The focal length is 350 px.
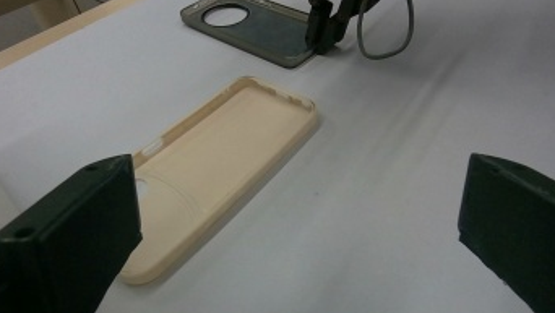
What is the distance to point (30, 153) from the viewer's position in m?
0.260

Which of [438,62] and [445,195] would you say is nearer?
[445,195]

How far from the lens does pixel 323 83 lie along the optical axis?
0.294 meters

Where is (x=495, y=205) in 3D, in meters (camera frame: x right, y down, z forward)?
(0.050, 0.011, 0.082)

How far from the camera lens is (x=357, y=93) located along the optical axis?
281mm

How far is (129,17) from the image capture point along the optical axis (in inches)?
16.41

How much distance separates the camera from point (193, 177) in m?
0.232

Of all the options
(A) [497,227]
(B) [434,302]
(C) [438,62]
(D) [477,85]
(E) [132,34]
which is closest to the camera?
(A) [497,227]

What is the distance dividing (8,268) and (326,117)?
8.95 inches

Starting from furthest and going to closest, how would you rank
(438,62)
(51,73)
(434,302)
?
(51,73), (438,62), (434,302)

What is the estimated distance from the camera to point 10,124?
0.288 metres

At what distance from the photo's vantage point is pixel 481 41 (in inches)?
12.57

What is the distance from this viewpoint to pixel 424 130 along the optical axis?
248 millimetres

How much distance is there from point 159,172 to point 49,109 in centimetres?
14.3

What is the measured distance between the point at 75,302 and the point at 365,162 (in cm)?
19.2

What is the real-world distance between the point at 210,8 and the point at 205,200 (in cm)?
27.7

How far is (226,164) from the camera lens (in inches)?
9.34

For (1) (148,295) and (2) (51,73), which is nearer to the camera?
(1) (148,295)

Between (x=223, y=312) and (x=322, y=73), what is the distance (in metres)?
0.208

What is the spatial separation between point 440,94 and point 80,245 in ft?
0.889

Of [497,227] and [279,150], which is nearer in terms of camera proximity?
[497,227]

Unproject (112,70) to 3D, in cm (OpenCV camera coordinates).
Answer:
(-16.0, -8.4, 33.5)

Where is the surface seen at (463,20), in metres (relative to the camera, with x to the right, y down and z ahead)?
(0.184, -0.135, 0.346)
